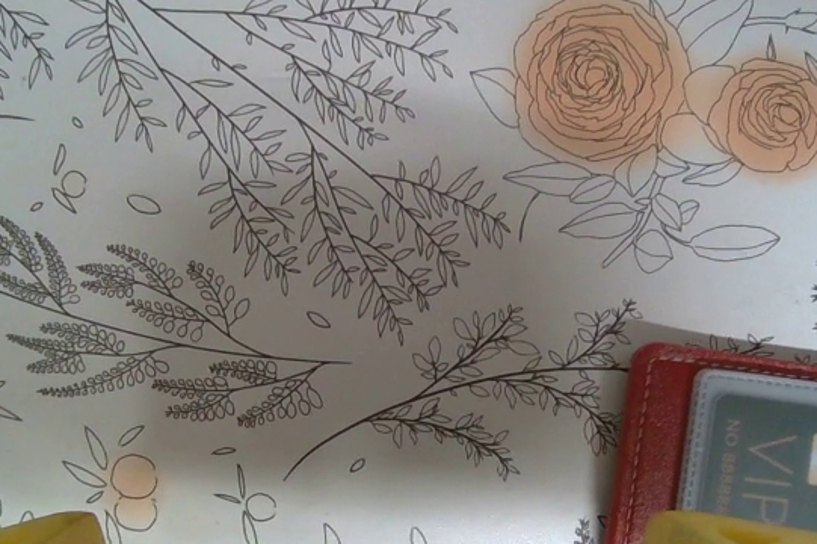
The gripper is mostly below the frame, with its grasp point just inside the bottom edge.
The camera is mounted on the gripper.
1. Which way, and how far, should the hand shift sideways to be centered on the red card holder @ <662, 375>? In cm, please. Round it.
6 right
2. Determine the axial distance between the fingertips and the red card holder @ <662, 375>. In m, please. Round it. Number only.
0.04
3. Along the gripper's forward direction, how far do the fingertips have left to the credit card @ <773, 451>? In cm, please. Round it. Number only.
3
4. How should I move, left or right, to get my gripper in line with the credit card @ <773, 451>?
right
